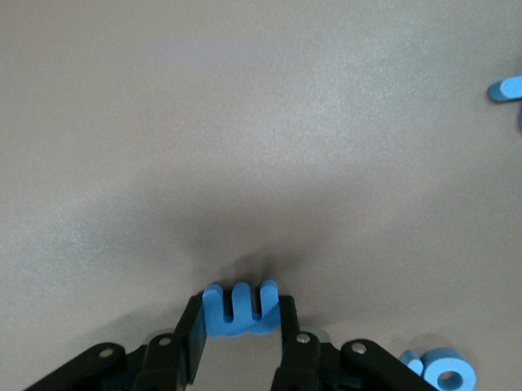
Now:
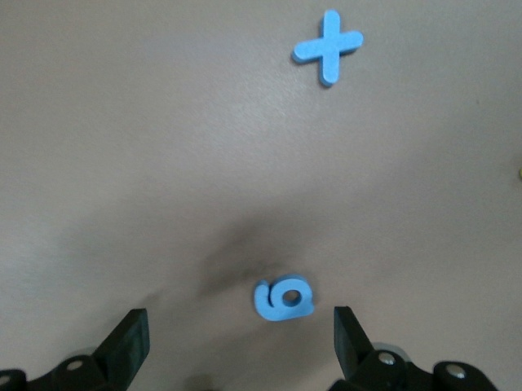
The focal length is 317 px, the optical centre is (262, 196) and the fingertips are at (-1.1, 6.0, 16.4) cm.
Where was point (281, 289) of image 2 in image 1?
[439, 369]
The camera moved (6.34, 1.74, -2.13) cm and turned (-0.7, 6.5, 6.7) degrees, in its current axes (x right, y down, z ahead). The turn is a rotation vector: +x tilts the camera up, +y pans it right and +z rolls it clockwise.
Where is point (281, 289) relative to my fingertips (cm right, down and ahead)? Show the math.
In image 1: (439, 369)
Lens distortion: small
Corrected for the turn = (439, 369) rotated by (0.7, -6.5, -6.7) degrees = (411, 336)
Parallax in x = 411 − 281 = 130 px
Pixels from centre = 411 − 262 = 149 px
Depth = (focal length × move right − pixels from centre × move ahead) ÷ parallax = (317 × 6.34 − 149 × (-2.13)) ÷ 130 = (2009.78 − (-317.37)) ÷ 130 = 2327.15 ÷ 130 = 17.9 cm
Right of the camera = (x − centre x) × depth ÷ focal length = (281 − 262) × 17.9 ÷ 317 = 1.1 cm
Down from the camera = (y − centre y) × depth ÷ focal length = (289 − 196) × 17.9 ÷ 317 = 5.3 cm
From the fingertips = (right, down, depth) − fingertips = (1.1, 5.3, 17.9) − (-1.1, 6.0, 16.4) = (2.2, -0.7, 1.5) cm
Between the fingers? no
